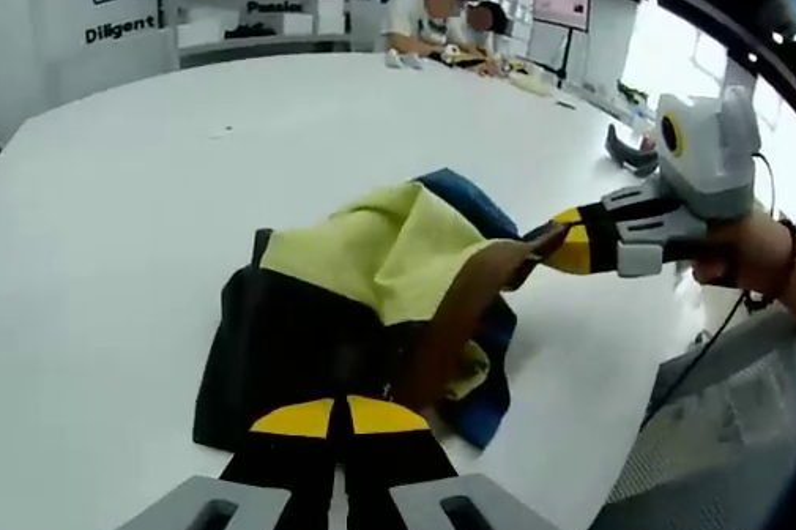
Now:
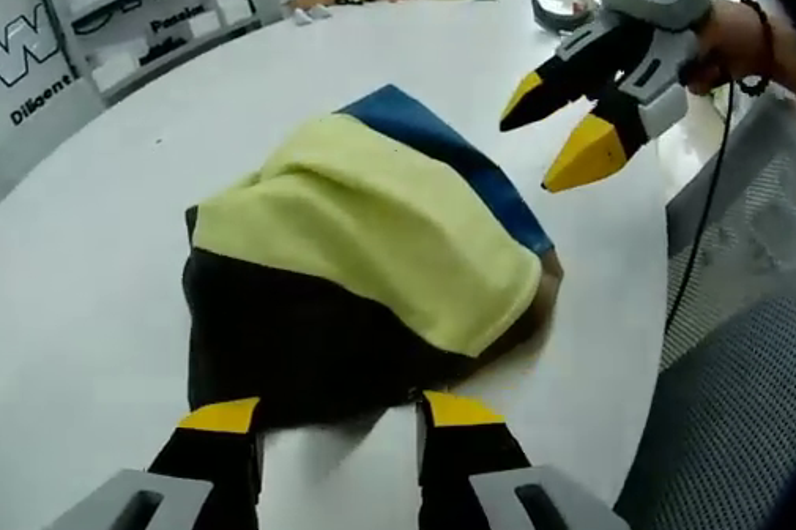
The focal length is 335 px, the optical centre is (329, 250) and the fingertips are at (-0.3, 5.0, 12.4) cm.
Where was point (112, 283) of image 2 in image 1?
[142, 251]
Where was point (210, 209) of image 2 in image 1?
[283, 237]
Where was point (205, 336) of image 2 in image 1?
[248, 348]
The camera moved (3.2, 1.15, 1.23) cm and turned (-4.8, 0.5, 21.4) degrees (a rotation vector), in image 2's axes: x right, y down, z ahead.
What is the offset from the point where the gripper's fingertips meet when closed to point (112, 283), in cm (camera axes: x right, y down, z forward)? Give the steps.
Same point in image 1: (142, 251)
Lens distortion: too large to triangulate
Depth ≈ 24.6 cm
Right of the camera ≈ -18.8 cm
Down from the camera ≈ 2.8 cm
From the fingertips = (right, down, depth) − fingertips = (-18.8, 2.8, 24.6) − (-0.3, 5.0, 12.4) = (-18.5, -2.2, 12.2) cm
Between the fingers? no
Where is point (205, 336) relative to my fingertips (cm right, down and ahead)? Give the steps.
Same point in image 1: (248, 348)
Lens distortion: too large to triangulate
Depth ≈ 13.5 cm
Right of the camera ≈ -5.4 cm
Down from the camera ≈ 3.7 cm
From the fingertips = (right, down, depth) − fingertips = (-5.4, 3.7, 13.5) − (-0.3, 5.0, 12.4) = (-5.1, -1.3, 1.1) cm
Between the fingers? no
